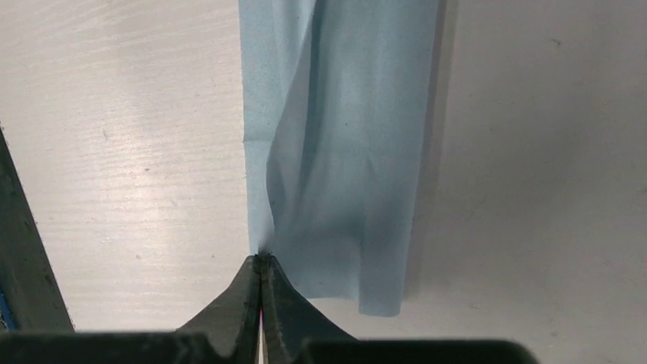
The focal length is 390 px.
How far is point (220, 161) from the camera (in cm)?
16.0
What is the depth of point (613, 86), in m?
0.109
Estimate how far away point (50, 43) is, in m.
0.168
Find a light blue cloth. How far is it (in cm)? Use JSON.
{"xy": [337, 50], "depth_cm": 12.7}
